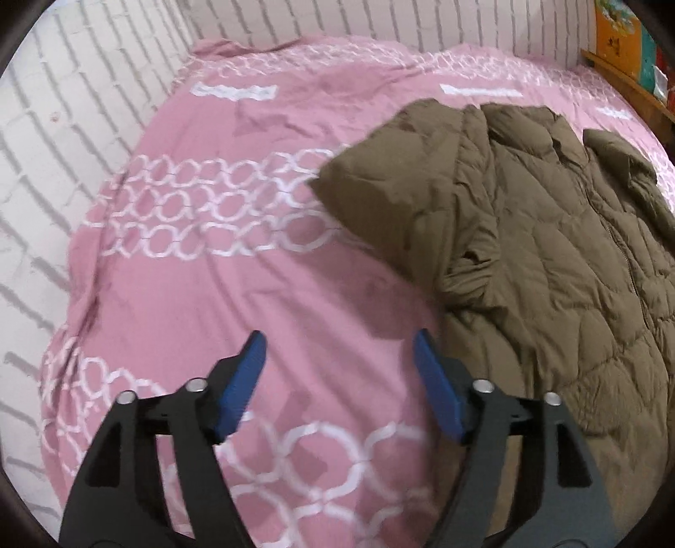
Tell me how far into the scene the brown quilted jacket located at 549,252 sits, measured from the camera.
16.6 centimeters
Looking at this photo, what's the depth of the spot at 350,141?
36.4 centimeters
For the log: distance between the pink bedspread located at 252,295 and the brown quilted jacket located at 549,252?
28.1 centimeters
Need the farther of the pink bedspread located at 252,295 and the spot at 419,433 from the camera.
the pink bedspread located at 252,295
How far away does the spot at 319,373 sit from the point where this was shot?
20.0 centimeters
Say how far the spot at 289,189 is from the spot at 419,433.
30.9 centimeters
